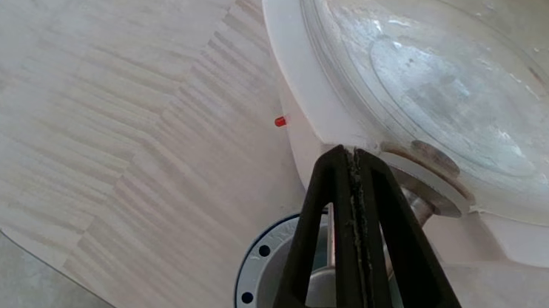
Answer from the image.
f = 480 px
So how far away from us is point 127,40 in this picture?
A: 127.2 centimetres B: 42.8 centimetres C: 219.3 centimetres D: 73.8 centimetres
B
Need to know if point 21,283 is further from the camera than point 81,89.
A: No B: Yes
B
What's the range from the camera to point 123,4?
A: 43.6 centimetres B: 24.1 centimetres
A
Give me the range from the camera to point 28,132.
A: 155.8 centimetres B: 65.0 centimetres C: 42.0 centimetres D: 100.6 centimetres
C
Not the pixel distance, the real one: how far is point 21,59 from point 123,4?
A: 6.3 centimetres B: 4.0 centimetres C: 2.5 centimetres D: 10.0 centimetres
D
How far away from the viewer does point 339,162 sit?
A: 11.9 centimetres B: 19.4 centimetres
A
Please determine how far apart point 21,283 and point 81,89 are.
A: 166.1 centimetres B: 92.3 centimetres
B
